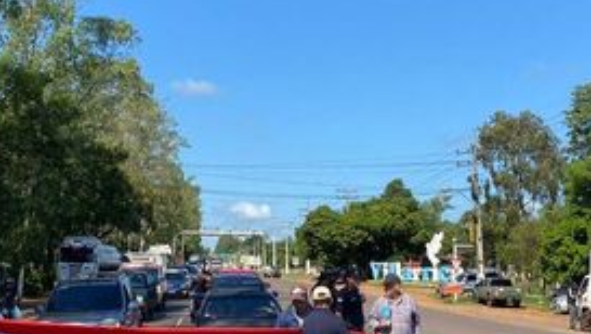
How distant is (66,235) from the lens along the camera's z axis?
194ft

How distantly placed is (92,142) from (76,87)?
10.1ft

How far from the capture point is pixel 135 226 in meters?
70.3

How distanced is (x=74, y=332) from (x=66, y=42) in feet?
126

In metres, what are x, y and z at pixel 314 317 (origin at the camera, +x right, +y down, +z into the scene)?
(0.18, 1.45, 10.36)

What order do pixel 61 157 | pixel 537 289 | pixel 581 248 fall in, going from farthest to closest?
pixel 537 289, pixel 581 248, pixel 61 157

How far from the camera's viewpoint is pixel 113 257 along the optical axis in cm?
5434

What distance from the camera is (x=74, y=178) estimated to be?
48.0 metres

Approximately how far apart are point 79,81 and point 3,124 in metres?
15.3

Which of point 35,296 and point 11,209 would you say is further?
point 35,296

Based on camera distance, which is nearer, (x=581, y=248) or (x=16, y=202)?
(x=16, y=202)

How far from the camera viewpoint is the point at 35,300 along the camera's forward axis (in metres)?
53.2

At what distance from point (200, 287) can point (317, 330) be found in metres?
19.3

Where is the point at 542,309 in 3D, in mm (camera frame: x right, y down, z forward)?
(12608, 7320, 56844)

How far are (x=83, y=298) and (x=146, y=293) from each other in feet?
57.6

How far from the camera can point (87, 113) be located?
57202 mm

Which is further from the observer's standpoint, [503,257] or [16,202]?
[503,257]

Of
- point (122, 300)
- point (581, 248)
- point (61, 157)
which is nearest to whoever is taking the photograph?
point (122, 300)

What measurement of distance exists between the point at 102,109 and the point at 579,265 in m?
28.2

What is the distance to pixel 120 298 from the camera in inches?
765

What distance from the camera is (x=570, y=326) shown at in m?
39.0

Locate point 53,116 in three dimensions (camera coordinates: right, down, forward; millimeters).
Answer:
(-9621, -2028, 41838)

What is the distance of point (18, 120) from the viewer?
40153 millimetres
